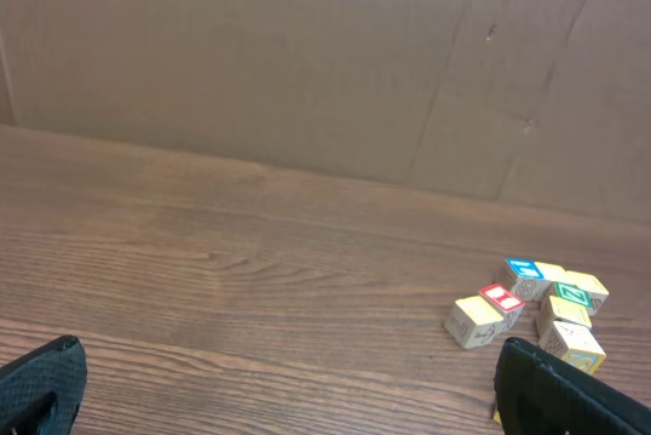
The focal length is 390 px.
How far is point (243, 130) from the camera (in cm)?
60.4
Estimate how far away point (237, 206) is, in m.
0.491
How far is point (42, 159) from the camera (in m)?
0.536
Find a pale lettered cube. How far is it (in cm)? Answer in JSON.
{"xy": [568, 341], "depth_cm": 31.6}
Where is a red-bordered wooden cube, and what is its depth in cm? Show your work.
Position in the image: (506, 302)
Endpoints: (495, 285), (514, 321)
Size in pixels = sqrt((514 - 495)^2 + (321 - 285)^2) = 41 px
Real size: about 3.5 cm
Distance = focal length * real size / size in pixels = 390 * 3.5 / 41 = 33.3 cm
